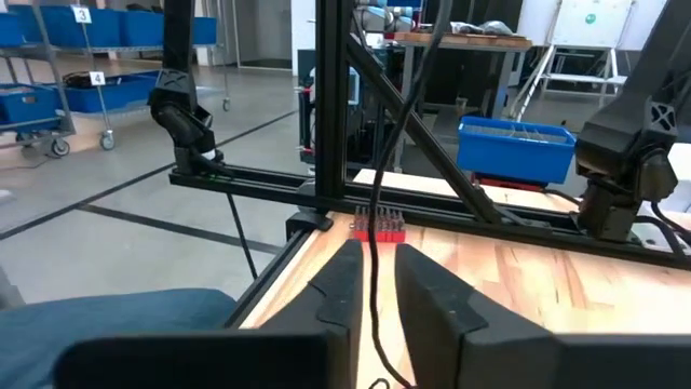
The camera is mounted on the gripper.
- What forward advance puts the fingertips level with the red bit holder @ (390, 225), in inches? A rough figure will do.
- The red bit holder @ (390, 225): 12 inches.
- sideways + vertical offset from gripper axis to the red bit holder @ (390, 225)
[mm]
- Go 43 millimeters to the right and 135 millimeters down.
